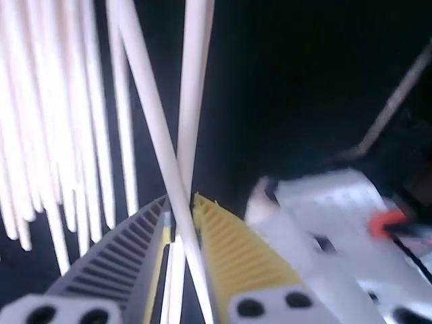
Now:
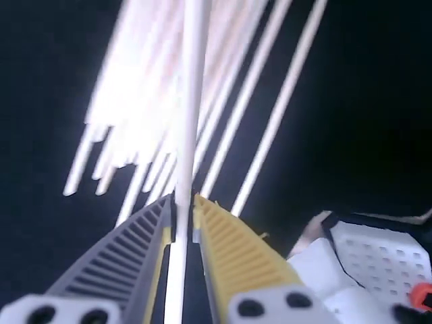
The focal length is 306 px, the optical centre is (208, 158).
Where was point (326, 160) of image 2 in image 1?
[241, 133]
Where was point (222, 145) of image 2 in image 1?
[126, 158]
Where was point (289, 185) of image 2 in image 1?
[215, 171]
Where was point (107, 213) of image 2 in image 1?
[46, 263]
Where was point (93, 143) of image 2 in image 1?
out of view
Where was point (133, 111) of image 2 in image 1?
[10, 159]
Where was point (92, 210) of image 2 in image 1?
[29, 266]
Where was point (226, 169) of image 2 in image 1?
[143, 180]
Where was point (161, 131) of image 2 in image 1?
[53, 169]
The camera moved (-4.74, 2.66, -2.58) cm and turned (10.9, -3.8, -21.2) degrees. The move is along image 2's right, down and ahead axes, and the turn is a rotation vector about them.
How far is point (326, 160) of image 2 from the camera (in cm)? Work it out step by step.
In image 1: (241, 133)
Lens distortion: small
Corrected for the turn = (241, 133) rotated by (-10.9, 3.8, 21.2) degrees = (258, 208)
Shift in x = 258 − 326 = -68 px
Pixels from centre = 258 − 208 = 50 px
Depth = (focal length × move right − pixels from centre × move ahead) ÷ shift = (306 × (-4.74) − 50 × (-2.58)) ÷ (-68) = (-1450.44 − (-129)) ÷ (-68) = -1321.44 ÷ (-68) = 19.4 cm
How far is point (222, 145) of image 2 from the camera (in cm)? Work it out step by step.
In image 1: (126, 158)
Lens distortion: small
Corrected for the turn = (126, 158) rotated by (-10.9, 3.8, 21.2) degrees = (141, 189)
Shift in x = 141 − 222 = -81 px
Pixels from centre = 141 − 208 = -67 px
Depth = (focal length × move right − pixels from centre × move ahead) ÷ shift = (306 × (-4.74) − (-67) × (-2.58)) ÷ (-81) = (-1450.44 − 172.86) ÷ (-81) = -1623.3 ÷ (-81) = 20.0 cm
